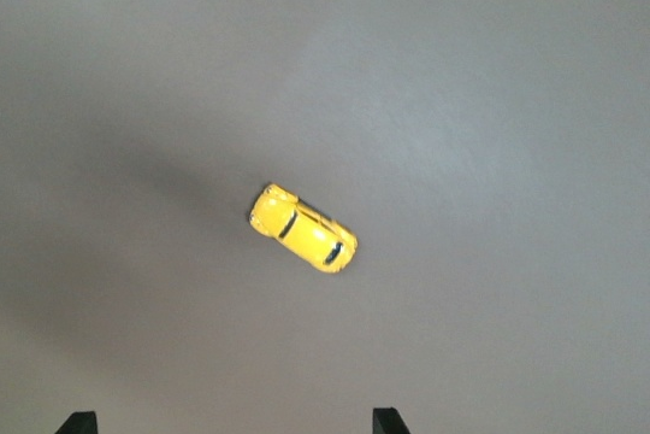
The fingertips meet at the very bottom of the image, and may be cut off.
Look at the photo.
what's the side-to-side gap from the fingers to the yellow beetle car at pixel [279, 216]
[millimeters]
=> 25 right
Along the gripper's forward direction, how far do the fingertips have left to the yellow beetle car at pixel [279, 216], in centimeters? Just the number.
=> 27.4
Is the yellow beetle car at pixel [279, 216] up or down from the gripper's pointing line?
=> up
